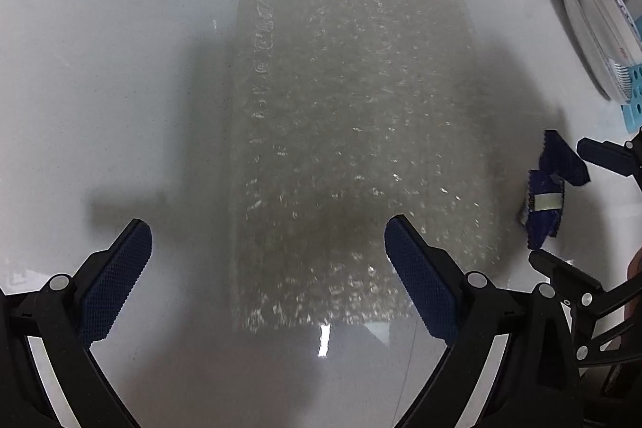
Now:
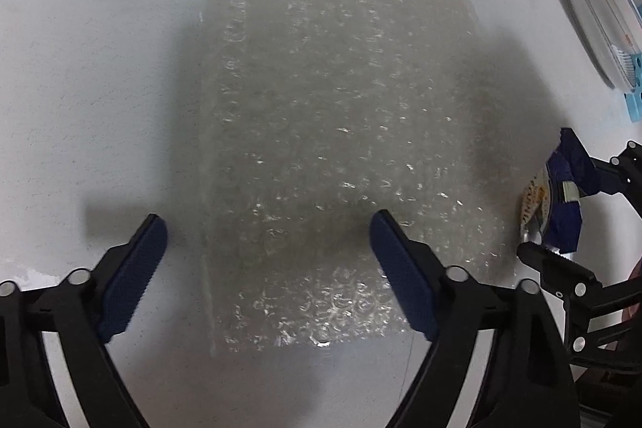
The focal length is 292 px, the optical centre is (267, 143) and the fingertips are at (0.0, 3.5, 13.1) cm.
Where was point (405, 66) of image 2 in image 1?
[410, 75]
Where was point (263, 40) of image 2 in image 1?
[287, 48]
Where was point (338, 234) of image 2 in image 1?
[350, 221]
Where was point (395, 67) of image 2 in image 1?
[401, 77]
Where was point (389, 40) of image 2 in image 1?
[396, 52]
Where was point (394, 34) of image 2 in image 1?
[401, 47]
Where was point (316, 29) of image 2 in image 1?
[333, 40]
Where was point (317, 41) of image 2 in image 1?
[334, 51]
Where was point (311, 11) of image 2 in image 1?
[328, 24]
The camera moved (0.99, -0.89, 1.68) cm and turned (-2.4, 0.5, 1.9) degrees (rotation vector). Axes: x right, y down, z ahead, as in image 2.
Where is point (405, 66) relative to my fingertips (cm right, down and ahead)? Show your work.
Match in image 1: (410, 75)
Lens distortion: too large to triangulate
Estimated depth ≈ 13.7 cm
Right of the camera ≈ 7.2 cm
Down from the camera ≈ -4.0 cm
Offset = (right, down, depth) - fingertips = (7.2, -4.0, 13.7) - (0.0, 3.5, 13.1) = (7.2, -7.5, 0.6) cm
Would the fingertips close on that exact spot? no
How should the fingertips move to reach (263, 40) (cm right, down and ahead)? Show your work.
Match in image 1: (287, 48)
Lens distortion: too large to triangulate
Estimated depth ≈ 13.7 cm
Right of the camera ≈ -0.2 cm
Down from the camera ≈ -5.1 cm
Offset = (right, down, depth) - fingertips = (-0.2, -5.1, 13.7) - (0.0, 3.5, 13.1) = (-0.2, -8.6, 0.6) cm
Would the fingertips close on that exact spot? no
